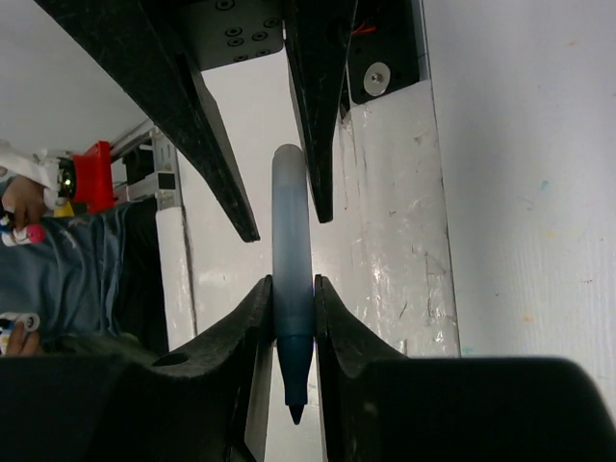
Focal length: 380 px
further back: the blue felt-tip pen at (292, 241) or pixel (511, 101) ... pixel (511, 101)
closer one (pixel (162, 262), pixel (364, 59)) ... pixel (364, 59)
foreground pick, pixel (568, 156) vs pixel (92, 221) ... pixel (568, 156)
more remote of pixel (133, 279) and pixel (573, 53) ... pixel (133, 279)
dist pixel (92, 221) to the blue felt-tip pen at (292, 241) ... 113.2cm
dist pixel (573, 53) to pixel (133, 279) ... 100.5cm
